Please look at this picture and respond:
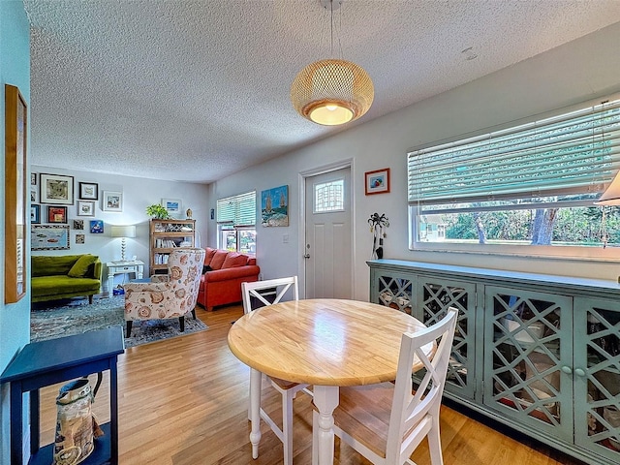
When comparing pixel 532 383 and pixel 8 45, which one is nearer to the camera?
pixel 8 45

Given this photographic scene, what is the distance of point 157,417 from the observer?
1.70 m

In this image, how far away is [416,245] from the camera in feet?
7.86

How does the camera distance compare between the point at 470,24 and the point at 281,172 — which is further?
the point at 281,172

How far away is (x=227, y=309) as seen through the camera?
4.15 metres

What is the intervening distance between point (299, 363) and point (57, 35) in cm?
235

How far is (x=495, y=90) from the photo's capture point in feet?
6.26

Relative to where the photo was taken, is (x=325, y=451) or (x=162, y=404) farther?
(x=162, y=404)

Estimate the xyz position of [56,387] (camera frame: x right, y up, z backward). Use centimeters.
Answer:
(-204, -125, -205)

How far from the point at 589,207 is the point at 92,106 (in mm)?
4070

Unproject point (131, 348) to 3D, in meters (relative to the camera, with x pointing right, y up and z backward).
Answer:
(-1.89, -1.22, -2.70)

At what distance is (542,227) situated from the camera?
69.1 inches

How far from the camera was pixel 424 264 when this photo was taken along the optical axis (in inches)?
81.2

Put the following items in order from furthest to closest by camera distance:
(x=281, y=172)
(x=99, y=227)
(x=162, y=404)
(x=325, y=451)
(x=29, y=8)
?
(x=99, y=227) → (x=281, y=172) → (x=162, y=404) → (x=29, y=8) → (x=325, y=451)

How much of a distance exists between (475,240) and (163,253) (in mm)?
5649

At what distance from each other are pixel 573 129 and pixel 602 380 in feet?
4.76

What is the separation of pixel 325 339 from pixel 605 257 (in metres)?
1.72

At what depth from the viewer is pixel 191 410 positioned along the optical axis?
5.79 ft

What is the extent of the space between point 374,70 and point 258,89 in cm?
96

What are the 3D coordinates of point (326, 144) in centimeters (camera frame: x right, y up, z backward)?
(22, 113, -329)

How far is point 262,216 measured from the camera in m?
4.45

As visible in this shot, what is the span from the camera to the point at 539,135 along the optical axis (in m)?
1.75

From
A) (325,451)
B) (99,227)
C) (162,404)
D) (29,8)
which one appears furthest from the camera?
(99,227)
